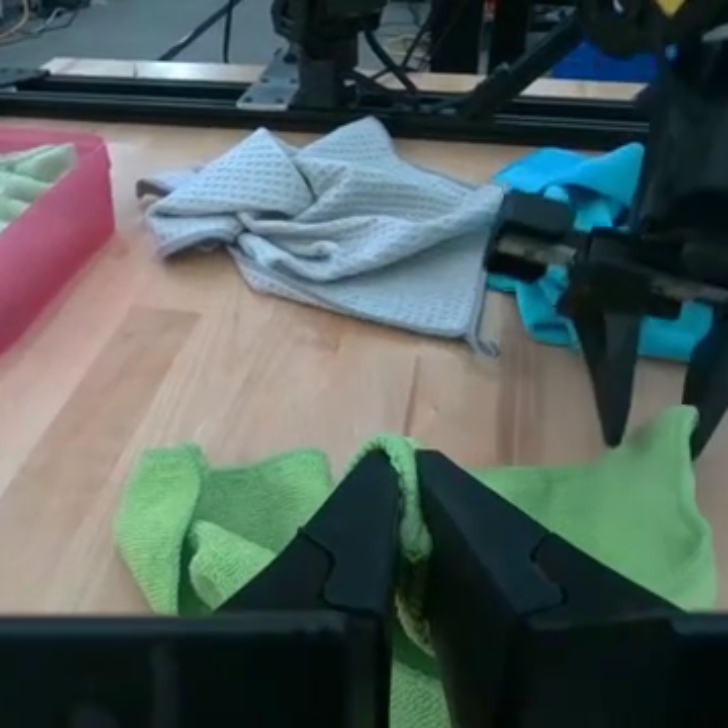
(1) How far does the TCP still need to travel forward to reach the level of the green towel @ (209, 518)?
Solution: 150mm
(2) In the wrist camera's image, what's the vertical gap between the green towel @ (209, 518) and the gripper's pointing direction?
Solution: 103mm down
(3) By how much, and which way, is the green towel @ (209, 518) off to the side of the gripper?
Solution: 71mm left
